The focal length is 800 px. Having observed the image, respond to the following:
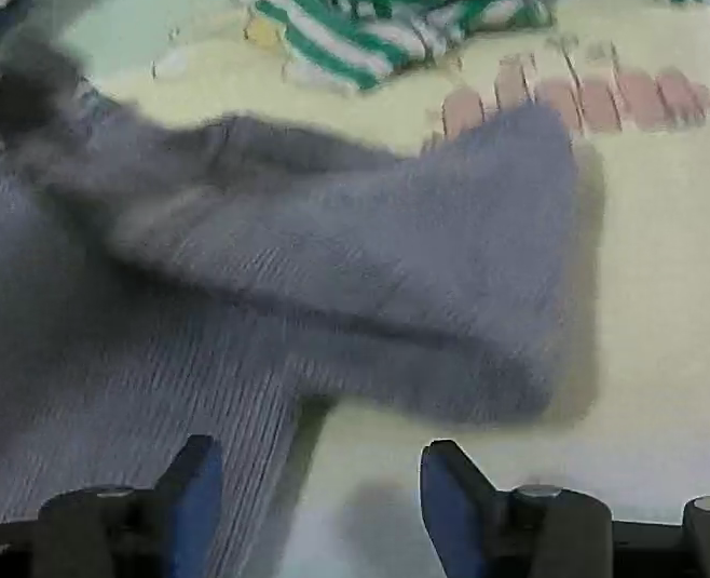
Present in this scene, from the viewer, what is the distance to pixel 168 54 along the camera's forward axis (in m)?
0.473

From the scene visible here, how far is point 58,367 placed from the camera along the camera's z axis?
9.93 inches

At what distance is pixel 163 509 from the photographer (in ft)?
0.311

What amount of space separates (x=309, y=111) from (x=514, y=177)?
0.478ft

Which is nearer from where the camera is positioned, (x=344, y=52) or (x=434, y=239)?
(x=434, y=239)

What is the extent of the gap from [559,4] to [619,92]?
108mm

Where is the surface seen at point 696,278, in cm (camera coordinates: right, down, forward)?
(11.3, -0.3, 24.9)

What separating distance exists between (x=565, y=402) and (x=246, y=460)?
0.091 m

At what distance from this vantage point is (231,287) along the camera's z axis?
0.248 metres

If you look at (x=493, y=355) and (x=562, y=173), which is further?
(x=562, y=173)

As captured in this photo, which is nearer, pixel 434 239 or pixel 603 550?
pixel 603 550

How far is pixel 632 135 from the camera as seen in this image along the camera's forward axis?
317mm

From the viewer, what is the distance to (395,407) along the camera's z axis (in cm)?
23.0

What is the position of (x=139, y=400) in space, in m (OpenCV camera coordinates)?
(-0.066, 0.034, 0.238)

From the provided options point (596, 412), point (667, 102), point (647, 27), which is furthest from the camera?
point (647, 27)

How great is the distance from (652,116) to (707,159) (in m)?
0.039

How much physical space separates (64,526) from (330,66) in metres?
0.349

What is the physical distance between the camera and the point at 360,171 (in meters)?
0.305

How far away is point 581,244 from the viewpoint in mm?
272

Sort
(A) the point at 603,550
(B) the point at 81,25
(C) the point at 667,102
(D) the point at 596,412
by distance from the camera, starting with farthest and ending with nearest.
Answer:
(B) the point at 81,25 > (C) the point at 667,102 > (D) the point at 596,412 > (A) the point at 603,550

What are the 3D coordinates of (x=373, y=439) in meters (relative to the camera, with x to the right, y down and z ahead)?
(0.005, 0.042, 0.225)

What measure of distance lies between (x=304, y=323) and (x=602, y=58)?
224 mm

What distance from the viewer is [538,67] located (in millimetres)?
375
